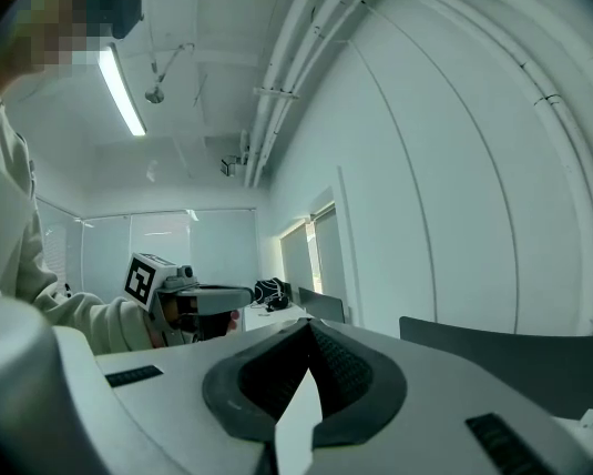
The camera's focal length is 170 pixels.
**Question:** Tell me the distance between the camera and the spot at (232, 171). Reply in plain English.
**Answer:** From the lens, the spot at (232, 171) is about 3.11 m away.

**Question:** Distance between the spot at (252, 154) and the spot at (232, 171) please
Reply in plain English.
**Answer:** The estimated distance from the spot at (232, 171) to the spot at (252, 154) is 1.04 m.

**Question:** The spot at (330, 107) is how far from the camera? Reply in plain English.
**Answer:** The spot at (330, 107) has a depth from the camera of 1.17 m.

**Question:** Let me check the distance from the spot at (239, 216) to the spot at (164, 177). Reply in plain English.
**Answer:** As the crow flies, the spot at (239, 216) to the spot at (164, 177) is 1.69 m.

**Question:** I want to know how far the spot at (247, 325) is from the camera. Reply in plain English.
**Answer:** From the lens, the spot at (247, 325) is about 1.38 m away.

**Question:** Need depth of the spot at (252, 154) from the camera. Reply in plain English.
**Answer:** From the viewpoint of this photo, the spot at (252, 154) is 2.28 m away.

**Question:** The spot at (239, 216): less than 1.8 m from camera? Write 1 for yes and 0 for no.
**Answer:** 0

